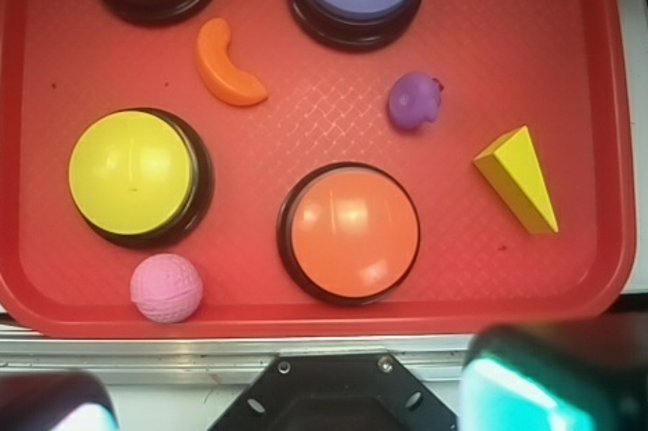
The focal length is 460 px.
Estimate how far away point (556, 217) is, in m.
0.286
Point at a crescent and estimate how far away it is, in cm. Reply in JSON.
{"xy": [228, 64], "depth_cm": 27.7}
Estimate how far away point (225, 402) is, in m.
0.280
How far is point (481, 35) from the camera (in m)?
0.290
